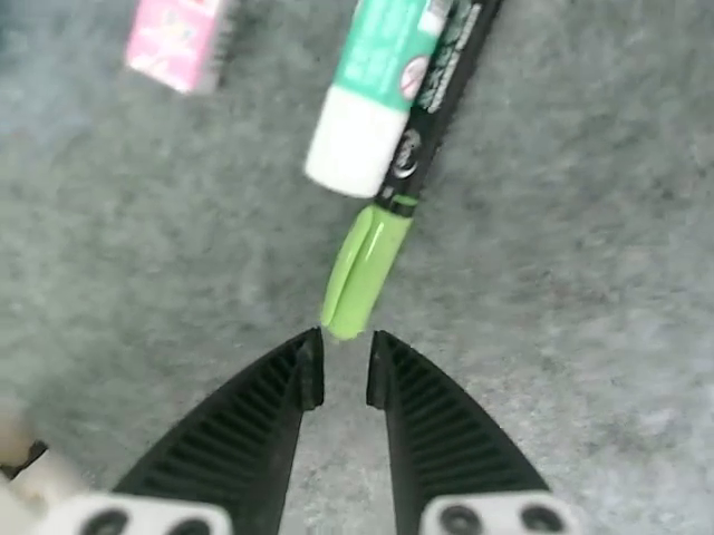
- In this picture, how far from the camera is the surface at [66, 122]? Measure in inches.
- 5.3 in
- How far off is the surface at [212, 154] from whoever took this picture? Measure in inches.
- 5.4 in
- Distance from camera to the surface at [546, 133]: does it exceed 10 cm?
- yes
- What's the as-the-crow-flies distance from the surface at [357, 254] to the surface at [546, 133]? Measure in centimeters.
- 6.2 cm
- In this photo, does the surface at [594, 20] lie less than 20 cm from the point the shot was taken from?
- yes
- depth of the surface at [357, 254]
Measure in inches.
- 5.6 in
